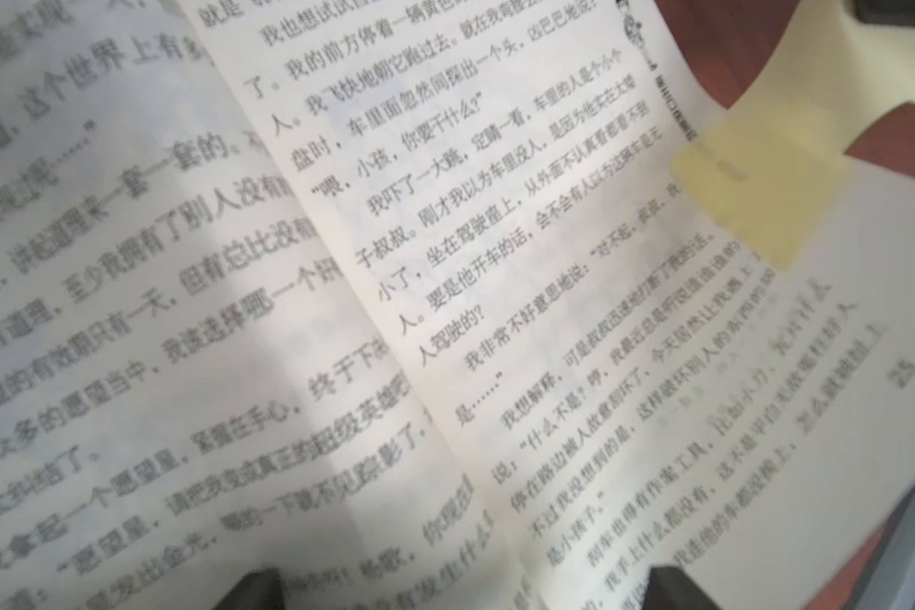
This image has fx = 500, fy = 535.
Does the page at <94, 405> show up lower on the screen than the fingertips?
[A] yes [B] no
B
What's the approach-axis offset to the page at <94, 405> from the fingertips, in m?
0.010 metres
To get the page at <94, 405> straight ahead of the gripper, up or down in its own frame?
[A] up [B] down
A
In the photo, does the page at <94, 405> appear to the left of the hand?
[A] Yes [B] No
A
